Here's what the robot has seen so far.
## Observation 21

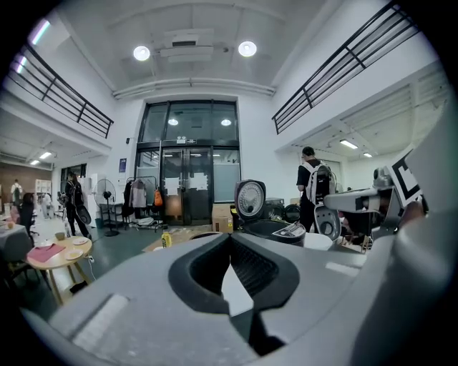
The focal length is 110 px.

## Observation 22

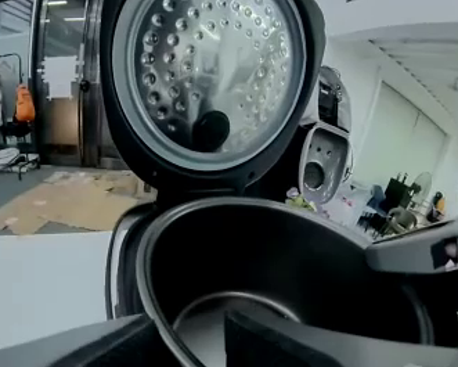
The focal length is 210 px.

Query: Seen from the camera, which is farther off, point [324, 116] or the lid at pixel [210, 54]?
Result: Point [324, 116].
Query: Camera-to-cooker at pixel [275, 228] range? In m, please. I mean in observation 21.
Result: 0.63 m.
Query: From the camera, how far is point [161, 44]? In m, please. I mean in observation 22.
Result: 0.16 m.
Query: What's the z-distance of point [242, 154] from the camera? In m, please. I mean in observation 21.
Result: 3.21 m.
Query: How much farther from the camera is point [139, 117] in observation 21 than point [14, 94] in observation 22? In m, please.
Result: 1.00 m.
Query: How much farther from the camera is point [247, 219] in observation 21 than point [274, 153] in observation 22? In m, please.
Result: 0.37 m.
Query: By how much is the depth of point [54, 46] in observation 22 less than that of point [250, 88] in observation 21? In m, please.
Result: 1.34 m.
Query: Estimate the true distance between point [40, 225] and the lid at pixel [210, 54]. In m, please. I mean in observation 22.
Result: 1.89 m.
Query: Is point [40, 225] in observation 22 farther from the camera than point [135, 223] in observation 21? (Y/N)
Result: N.
